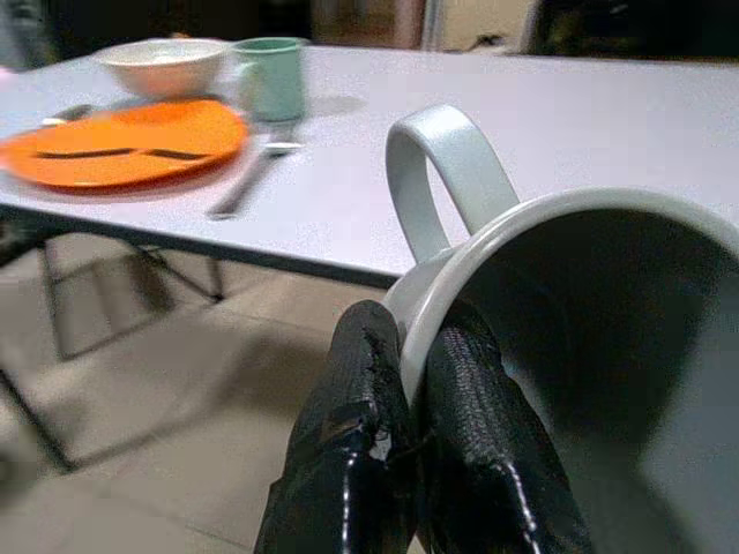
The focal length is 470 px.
(1) What is the distance between the camera and the spot at pixel x=447, y=424, in inches?
Solution: Approximately 2.4 in.
(2) Estimate the camera's range to the spot at pixel x=545, y=199. Answer in inches.
Solution: 3.2 in, roughly.
(3) Which object has the greater depth, the spot at pixel x=45, y=492 or the spot at pixel x=487, y=246?
Solution: Looks like the spot at pixel x=45, y=492.
(4) Can you estimate how far the spot at pixel x=706, y=239 is from the spot at pixel x=45, y=492, in inches?
Solution: About 44.9 in.
(5) Compare the depth of the spot at pixel x=686, y=435 and the spot at pixel x=706, y=239. Which is farther?
Solution: The farther one is the spot at pixel x=686, y=435.
